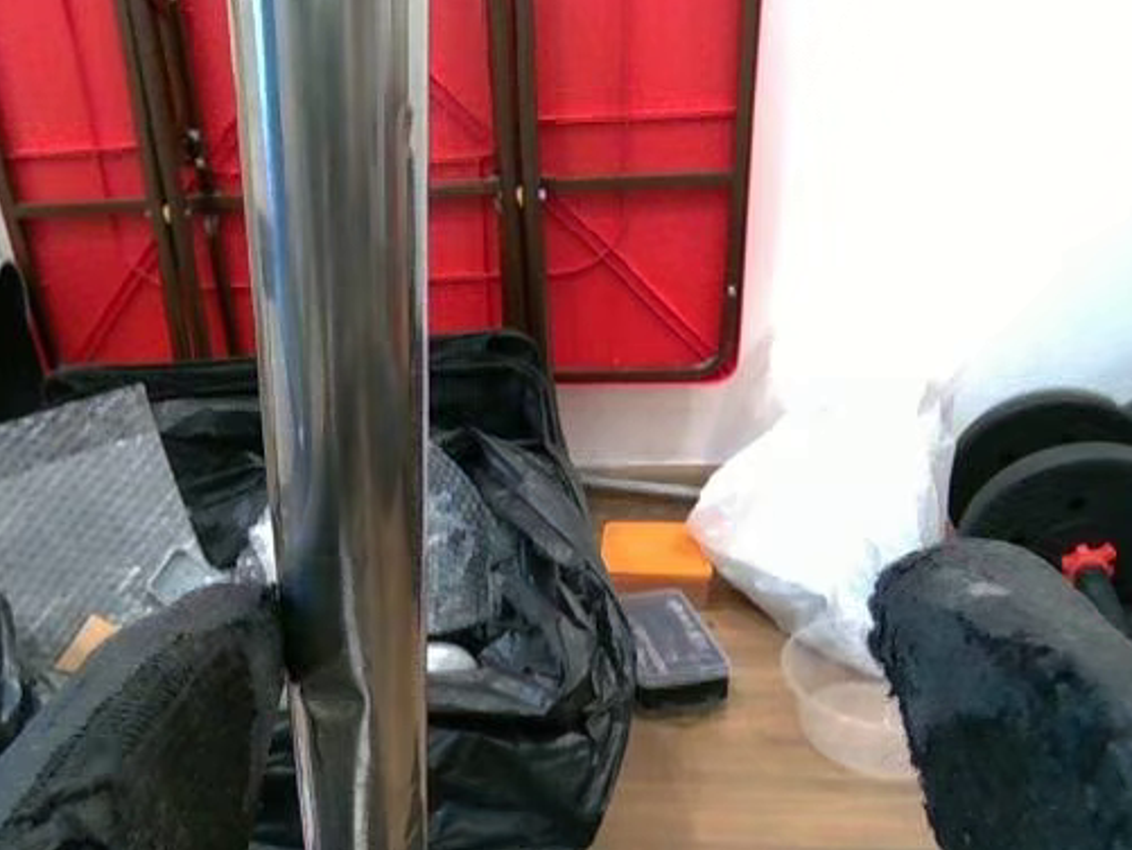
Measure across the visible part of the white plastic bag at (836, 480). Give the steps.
Real span ≈ 25.1 cm
Edges: (773, 617), (883, 382)
Span in the image = √((883 − 773)² + (617 − 382)²) = 259 px
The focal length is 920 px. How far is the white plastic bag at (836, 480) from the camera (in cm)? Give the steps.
Distance = focal length × real span / span in the image = 920 × 25.1 / 259 = 89.2 cm
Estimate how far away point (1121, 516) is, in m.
0.815
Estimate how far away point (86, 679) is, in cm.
7.5
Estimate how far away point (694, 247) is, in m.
0.995
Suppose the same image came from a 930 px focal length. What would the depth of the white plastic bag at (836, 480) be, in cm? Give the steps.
Distance = focal length × real span / span in the image = 930 × 25.1 / 259 = 90.1 cm
